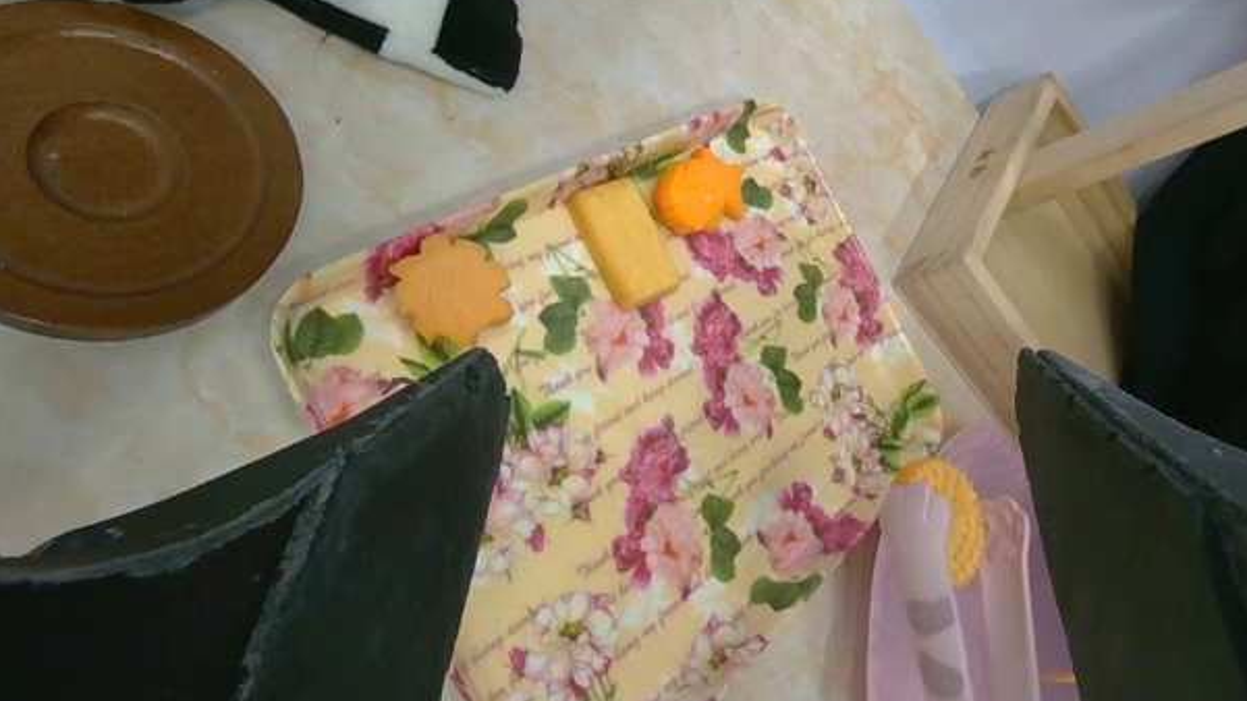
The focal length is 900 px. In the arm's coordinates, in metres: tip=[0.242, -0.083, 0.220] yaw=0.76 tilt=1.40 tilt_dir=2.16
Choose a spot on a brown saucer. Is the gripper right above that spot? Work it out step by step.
Brown saucer: pixel (84, 158)
Spot straight below the gripper: (309, 509)
Offset right in the image ≈ -0.089 m
Offset up in the image ≈ 0.093 m
Image right, in the arm's axes = (cos(yaw), sin(yaw)) = (cos(0.76), sin(0.76)) = (0.725, 0.689)
Image up, in the arm's axes = (-sin(yaw), cos(yaw)) = (-0.689, 0.725)
Move = offset right · image right + offset up · image up = -0.089 · (0.725, 0.689) + 0.093 · (-0.689, 0.725) = (-0.129, 0.006) m
New position = tip + move = (0.242, -0.083) + (-0.129, 0.006) = (0.113, -0.077) m
Distance to move = √((-0.129)² + 0.006²) = 0.129 m
Lined up (within 0.02 m)? 0.129 ≥ 0.02, so no
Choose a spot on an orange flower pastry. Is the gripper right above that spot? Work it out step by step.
Orange flower pastry: pixel (451, 276)
Spot straight below the gripper: (309, 509)
Offset right in the image ≈ 0.028 m
Offset up in the image ≈ 0.086 m
Image right, in the arm's axes = (cos(yaw), sin(yaw)) = (cos(0.76), sin(0.76)) = (0.725, 0.689)
Image up, in the arm's axes = (-sin(yaw), cos(yaw)) = (-0.689, 0.725)
Move = offset right · image right + offset up · image up = 0.028 · (0.725, 0.689) + 0.086 · (-0.689, 0.725) = (-0.039, 0.082) m
New position = tip + move = (0.242, -0.083) + (-0.039, 0.082) = (0.203, -0.001) m
Distance to move = √((-0.039)² + 0.082²) = 0.091 m
Lined up (within 0.02 m)? 0.091 ≥ 0.02, so no
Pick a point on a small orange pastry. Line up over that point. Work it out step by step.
Small orange pastry: pixel (700, 183)
Spot straight below the gripper: (309, 509)
Offset right in the image ≈ 0.136 m
Offset up in the image ≈ 0.163 m
Image right, in the arm's axes = (cos(yaw), sin(yaw)) = (cos(0.76), sin(0.76)) = (0.725, 0.689)
Image up, in the arm's axes = (-sin(yaw), cos(yaw)) = (-0.689, 0.725)
Move = offset right · image right + offset up · image up = 0.136 · (0.725, 0.689) + 0.163 · (-0.689, 0.725) = (-0.014, 0.212) m
New position = tip + move = (0.242, -0.083) + (-0.014, 0.212) = (0.228, 0.129) m
Distance to move = √((-0.014)² + 0.212²) = 0.212 m
Lined up to begin with (within 0.02 m)? 0.212 ≥ 0.02, so no
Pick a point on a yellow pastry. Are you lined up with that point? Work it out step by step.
Yellow pastry: pixel (621, 235)
Spot straight below the gripper: (309, 509)
Offset right in the image ≈ 0.099 m
Offset up in the image ≈ 0.126 m
Image right, in the arm's axes = (cos(yaw), sin(yaw)) = (cos(0.76), sin(0.76)) = (0.725, 0.689)
Image up, in the arm's axes = (-sin(yaw), cos(yaw)) = (-0.689, 0.725)
Move = offset right · image right + offset up · image up = 0.099 · (0.725, 0.689) + 0.126 · (-0.689, 0.725) = (-0.015, 0.160) m
New position = tip + move = (0.242, -0.083) + (-0.015, 0.160) = (0.227, 0.077) m
Distance to move = √((-0.015)² + 0.160²) = 0.161 m
Lined up (within 0.02 m)? 0.161 ≥ 0.02, so no
